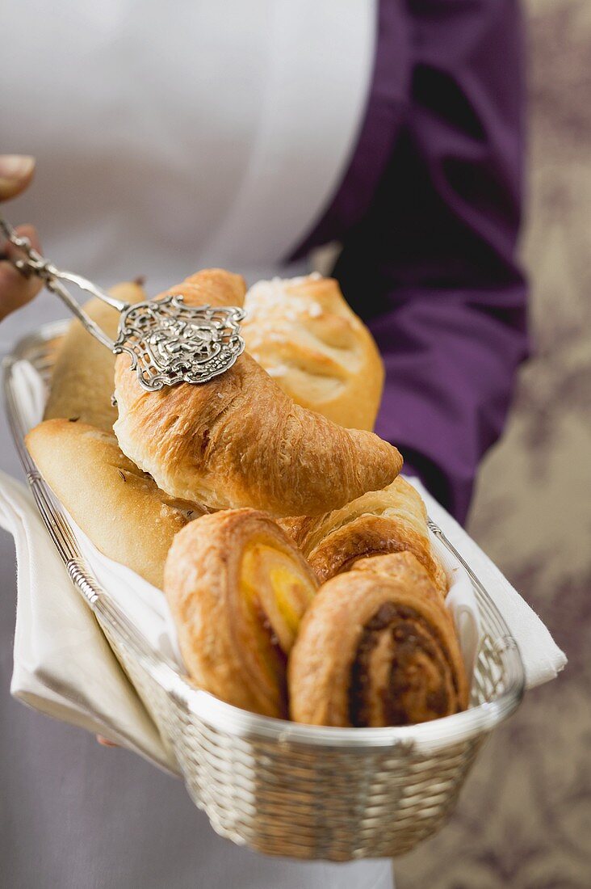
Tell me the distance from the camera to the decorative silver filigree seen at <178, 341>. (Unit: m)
about 0.506 m
